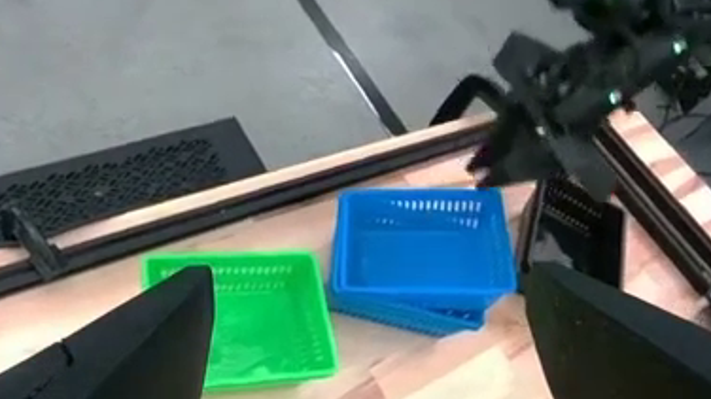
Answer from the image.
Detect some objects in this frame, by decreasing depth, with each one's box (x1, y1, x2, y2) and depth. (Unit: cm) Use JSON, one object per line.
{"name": "blue plastic basket", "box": [331, 189, 516, 312], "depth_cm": 63.5}
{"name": "blue plastic basket", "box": [329, 295, 486, 337], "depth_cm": 58.8}
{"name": "green plastic basket", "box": [142, 252, 338, 390], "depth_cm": 57.8}

